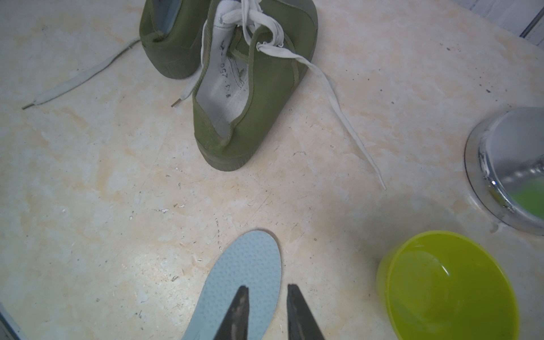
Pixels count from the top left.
Moving straight along its axis, the tool tip reaches the level of the lime bowl at 447,285 after 7 centimetres.
